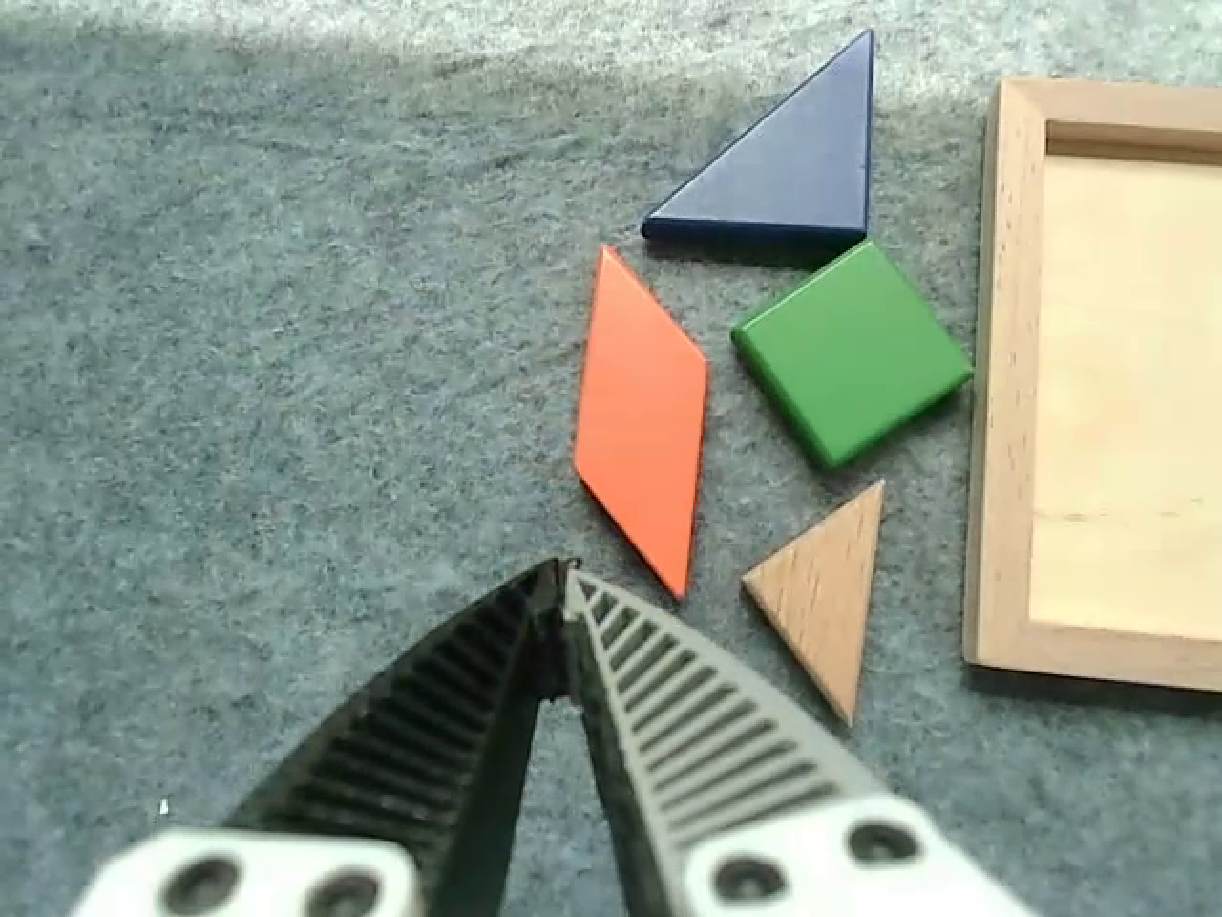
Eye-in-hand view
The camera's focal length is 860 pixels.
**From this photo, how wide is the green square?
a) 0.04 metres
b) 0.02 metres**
a) 0.04 metres

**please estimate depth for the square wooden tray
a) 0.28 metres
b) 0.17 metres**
b) 0.17 metres

